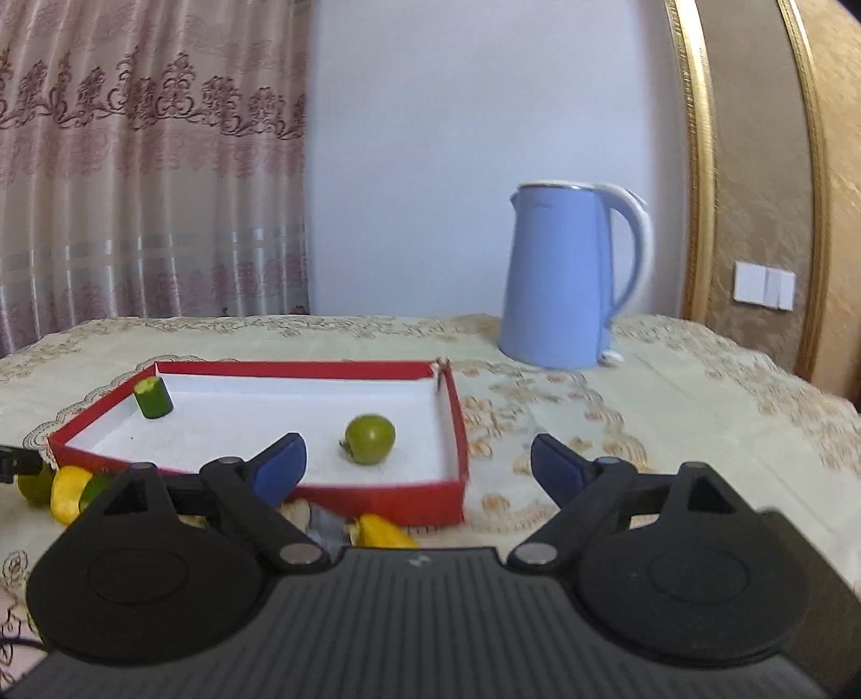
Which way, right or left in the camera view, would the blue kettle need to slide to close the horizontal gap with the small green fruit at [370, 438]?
left
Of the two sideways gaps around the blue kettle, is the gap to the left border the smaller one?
no
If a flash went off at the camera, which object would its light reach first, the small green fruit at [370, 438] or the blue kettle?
the small green fruit
